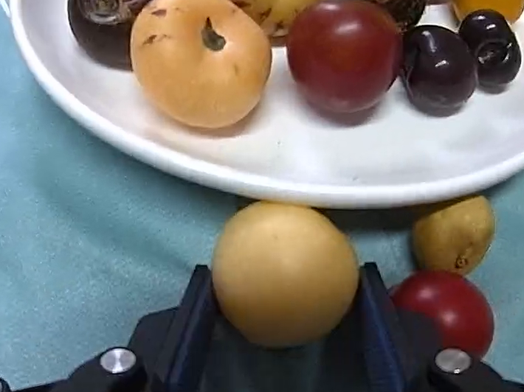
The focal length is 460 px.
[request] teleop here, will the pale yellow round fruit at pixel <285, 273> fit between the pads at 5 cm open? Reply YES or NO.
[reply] YES
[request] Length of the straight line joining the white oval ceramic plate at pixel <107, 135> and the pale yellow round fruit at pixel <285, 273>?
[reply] 5.8 cm
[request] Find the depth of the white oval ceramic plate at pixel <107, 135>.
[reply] 11.4 cm
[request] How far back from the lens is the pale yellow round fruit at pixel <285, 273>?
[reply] 10.3 cm
